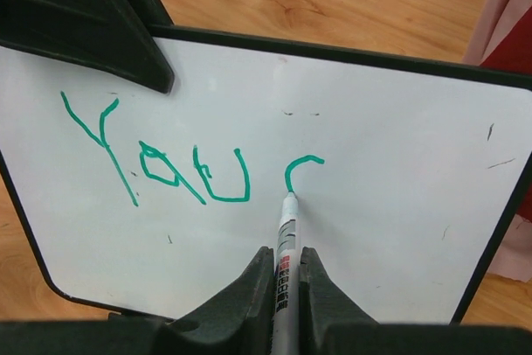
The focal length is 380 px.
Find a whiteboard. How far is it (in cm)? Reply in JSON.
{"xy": [427, 135], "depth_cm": 17.5}
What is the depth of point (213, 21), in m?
0.439
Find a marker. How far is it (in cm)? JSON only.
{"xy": [286, 279], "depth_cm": 11.1}
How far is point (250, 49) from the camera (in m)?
0.166
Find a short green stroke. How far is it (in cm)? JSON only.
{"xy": [100, 140], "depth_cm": 20.4}
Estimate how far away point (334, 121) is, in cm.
17.9
